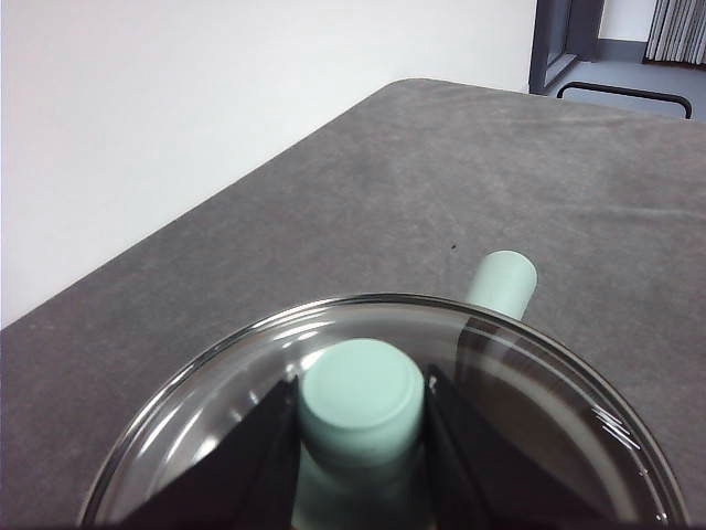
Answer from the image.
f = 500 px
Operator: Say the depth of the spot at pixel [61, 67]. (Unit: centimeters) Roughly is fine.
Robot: About 42 cm.
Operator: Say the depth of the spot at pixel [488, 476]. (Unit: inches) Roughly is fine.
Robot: About 3 in.
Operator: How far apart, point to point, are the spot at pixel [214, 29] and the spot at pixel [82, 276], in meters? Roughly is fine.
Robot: About 0.29 m.
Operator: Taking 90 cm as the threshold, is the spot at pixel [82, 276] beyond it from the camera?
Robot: No.
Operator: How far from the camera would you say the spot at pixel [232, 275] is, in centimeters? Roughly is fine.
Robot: About 47 cm.
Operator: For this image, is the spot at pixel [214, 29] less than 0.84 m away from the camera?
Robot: Yes.
